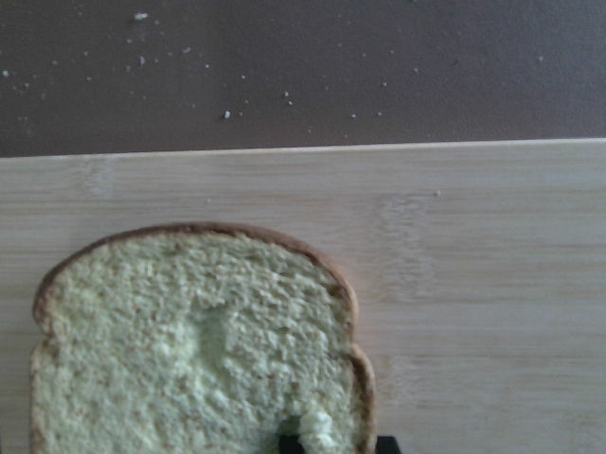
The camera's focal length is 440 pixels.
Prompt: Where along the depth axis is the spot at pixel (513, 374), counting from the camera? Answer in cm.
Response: 14.8 centimeters.

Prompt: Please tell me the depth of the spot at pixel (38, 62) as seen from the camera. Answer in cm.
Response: 17.8 centimeters.

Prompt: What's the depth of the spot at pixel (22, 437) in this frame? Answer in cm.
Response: 15.9 centimeters.

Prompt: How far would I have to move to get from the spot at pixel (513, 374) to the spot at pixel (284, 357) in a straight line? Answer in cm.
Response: 7.8 centimeters.

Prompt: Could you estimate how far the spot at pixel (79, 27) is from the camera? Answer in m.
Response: 0.176 meters.

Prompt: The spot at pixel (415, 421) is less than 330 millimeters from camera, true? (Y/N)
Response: Y.

